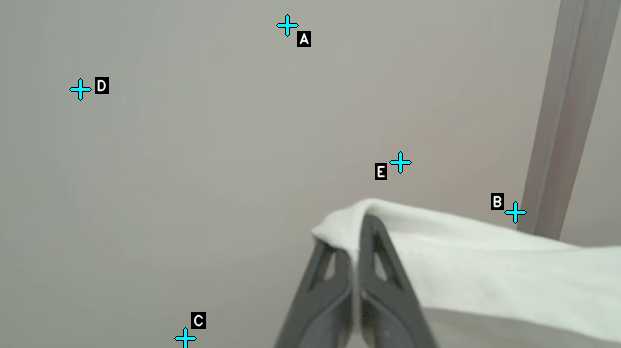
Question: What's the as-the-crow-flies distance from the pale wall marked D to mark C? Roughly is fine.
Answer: 219 millimeters

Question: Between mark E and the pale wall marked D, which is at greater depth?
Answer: mark E

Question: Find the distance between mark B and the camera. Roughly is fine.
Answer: 385 millimeters

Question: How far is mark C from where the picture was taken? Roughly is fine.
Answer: 364 millimeters

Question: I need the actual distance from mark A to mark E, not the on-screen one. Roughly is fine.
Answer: 138 millimeters

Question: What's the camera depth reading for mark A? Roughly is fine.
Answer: 257 millimeters

